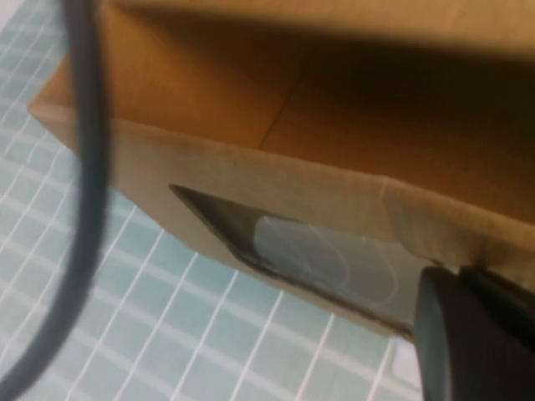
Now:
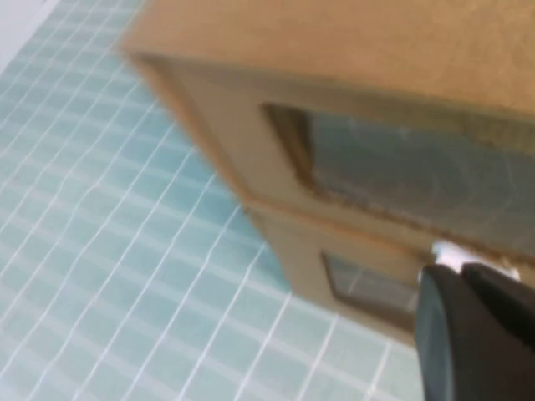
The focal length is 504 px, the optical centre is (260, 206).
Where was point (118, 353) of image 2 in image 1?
[114, 340]
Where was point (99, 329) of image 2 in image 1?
[95, 315]
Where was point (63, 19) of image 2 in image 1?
out of view
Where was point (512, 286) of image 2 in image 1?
on the gripper
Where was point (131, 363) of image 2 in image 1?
[128, 350]
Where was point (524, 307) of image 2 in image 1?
on the gripper
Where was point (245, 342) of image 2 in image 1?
[245, 325]
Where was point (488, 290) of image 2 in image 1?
on the gripper
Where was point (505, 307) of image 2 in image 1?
on the gripper
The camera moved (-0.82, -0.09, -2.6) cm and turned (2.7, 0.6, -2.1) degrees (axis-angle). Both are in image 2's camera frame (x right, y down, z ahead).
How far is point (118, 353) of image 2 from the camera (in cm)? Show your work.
Match in image 1: (114, 340)
Lens distortion: small
With the camera's turn undone = (114, 340) rotated by (-2.7, -0.6, 2.1) degrees = (101, 361)
Disparity in x = 101 − 118 = -17 px
Pixels from centre = 101 − 260 = -159 px
Depth = (focal length × move right − pixels from centre × move ahead) ÷ disparity = (504 × (-0.82) − (-159) × (-2.6)) ÷ (-17) = (-413.28 − 413.4) ÷ (-17) = -826.68 ÷ (-17) = 48.6 cm
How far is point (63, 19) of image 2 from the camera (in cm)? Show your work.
Match in image 1: out of view, so can't triangulate
Depth by eye ≈ 84.4 cm
